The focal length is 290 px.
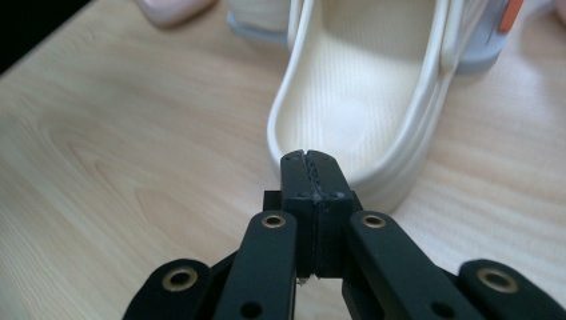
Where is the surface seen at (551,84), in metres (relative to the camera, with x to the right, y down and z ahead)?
(0.171, -0.048, 0.183)

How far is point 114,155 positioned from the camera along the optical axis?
0.815ft

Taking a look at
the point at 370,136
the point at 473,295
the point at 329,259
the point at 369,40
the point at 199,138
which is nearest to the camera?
the point at 473,295

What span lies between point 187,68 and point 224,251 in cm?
18.9

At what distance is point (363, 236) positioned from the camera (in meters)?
0.07

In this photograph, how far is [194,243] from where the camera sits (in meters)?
0.19

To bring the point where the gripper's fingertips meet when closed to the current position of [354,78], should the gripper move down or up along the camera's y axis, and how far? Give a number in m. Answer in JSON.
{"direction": "up", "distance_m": 0.064}

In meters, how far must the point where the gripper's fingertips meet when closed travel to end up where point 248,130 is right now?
0.12

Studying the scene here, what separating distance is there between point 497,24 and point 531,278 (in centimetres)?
16.8

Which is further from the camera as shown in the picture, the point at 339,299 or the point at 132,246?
the point at 132,246

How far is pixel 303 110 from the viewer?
0.19 metres

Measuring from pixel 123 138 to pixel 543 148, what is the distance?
30.5 cm

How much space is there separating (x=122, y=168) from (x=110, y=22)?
25.1 centimetres

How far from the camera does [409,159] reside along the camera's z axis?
14.9 centimetres

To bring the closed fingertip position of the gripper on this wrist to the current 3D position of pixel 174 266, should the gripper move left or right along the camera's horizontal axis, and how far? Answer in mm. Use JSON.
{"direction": "left", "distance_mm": 31}

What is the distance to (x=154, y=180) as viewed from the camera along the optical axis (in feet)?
0.73

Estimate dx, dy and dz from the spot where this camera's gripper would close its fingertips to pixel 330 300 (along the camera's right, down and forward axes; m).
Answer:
(0.016, 0.068, 0.040)

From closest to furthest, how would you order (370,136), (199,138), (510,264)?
(510,264), (370,136), (199,138)

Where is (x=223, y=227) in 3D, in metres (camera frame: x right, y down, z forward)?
(-0.038, 0.044, 0.189)

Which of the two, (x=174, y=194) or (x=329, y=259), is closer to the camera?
(x=329, y=259)

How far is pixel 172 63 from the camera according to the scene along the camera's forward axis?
0.30 metres

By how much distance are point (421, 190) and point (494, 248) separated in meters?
0.04

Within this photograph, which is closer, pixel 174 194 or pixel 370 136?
pixel 370 136

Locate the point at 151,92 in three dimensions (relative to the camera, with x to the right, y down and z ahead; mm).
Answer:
(-127, -65, 280)

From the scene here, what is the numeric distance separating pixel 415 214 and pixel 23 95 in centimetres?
42.9

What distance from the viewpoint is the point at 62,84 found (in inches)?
12.91

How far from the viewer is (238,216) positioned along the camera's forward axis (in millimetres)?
190
